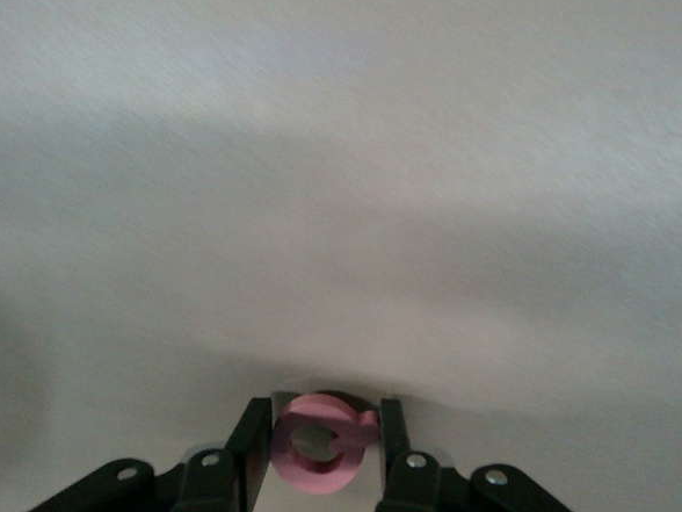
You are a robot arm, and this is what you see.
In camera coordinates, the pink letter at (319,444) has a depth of 162 millimetres.
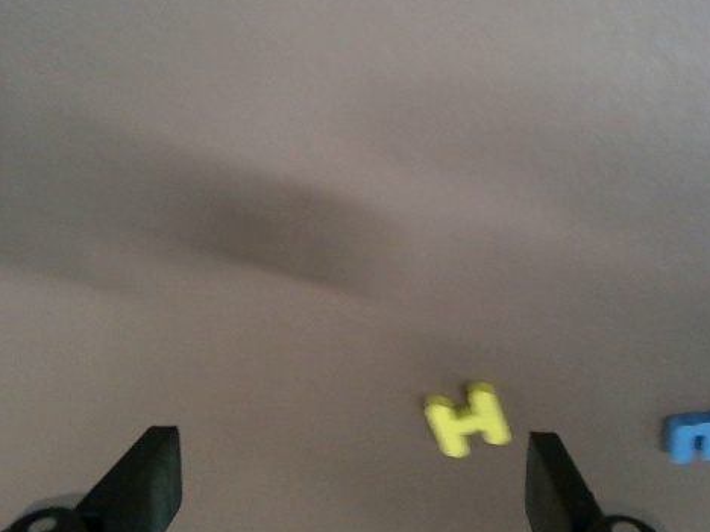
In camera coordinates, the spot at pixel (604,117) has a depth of 211 millimetres.
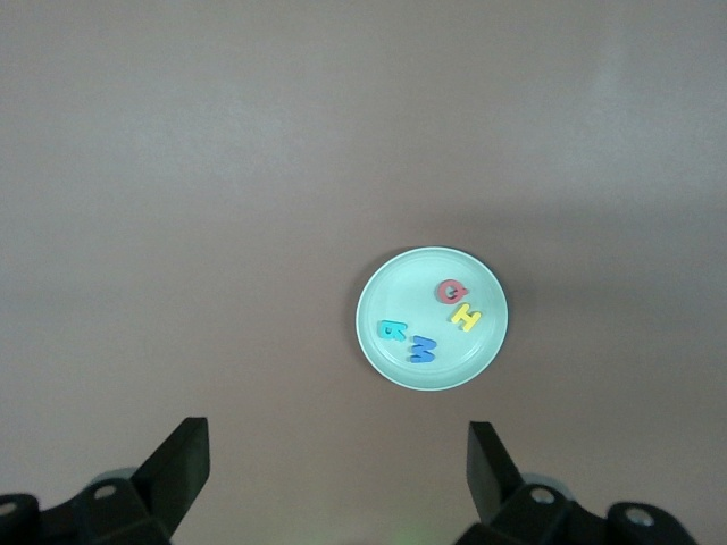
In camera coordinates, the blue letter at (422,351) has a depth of 608 millimetres.
